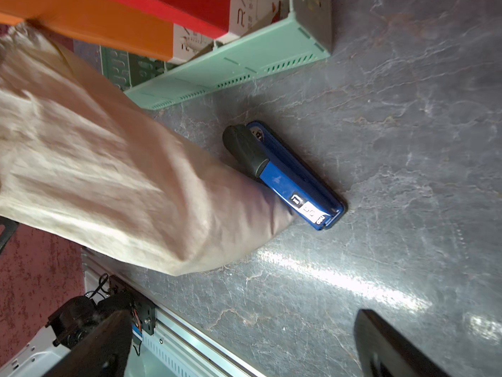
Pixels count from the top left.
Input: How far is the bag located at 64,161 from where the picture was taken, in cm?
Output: Around 19.9 centimeters.
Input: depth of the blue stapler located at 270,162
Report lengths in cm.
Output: 25.2 centimeters, roughly.
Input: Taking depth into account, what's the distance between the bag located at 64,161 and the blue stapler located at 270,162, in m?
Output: 0.186 meters or so.
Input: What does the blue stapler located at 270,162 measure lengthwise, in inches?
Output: I'd put the blue stapler located at 270,162 at 5.6 inches.
